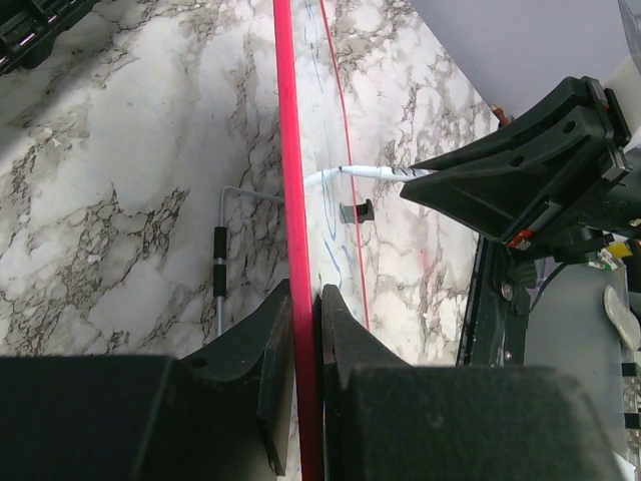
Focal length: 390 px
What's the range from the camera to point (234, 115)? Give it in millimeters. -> 376 mm.
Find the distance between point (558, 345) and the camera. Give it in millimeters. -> 680 mm.
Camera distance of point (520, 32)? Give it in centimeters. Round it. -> 67 cm.
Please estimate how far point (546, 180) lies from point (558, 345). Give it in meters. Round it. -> 0.56 m.
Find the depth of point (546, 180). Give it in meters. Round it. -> 0.24 m.
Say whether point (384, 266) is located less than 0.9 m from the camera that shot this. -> Yes.
